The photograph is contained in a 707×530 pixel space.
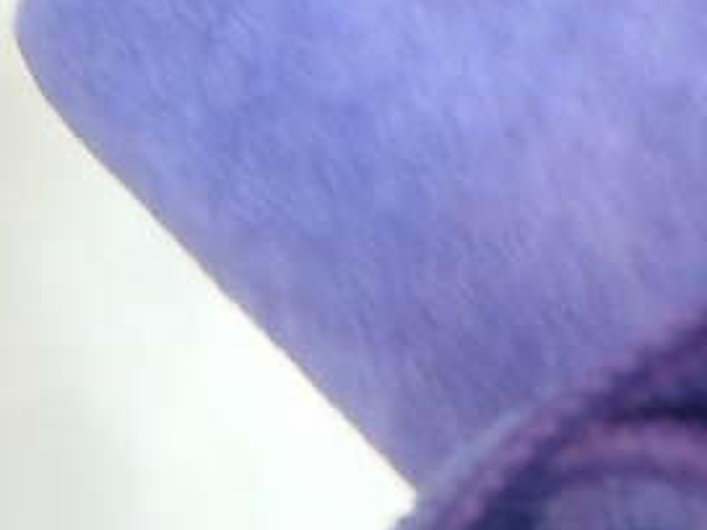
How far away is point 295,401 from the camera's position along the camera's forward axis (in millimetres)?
215

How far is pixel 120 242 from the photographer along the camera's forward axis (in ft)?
0.797

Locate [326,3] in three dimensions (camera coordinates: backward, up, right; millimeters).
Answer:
(-162, 36, -4)

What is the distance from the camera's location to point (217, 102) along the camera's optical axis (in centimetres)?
17.4

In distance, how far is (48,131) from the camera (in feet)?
0.834

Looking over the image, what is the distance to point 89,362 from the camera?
0.846 feet

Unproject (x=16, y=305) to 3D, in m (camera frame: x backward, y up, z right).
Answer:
(-0.274, -0.008, -0.073)

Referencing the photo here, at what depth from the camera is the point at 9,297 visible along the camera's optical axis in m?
0.276

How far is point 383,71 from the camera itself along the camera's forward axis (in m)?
0.155

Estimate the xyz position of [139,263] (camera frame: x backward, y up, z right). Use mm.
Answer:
(-240, 1, -41)

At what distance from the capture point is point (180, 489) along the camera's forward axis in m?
0.243

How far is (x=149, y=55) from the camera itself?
18.0 cm
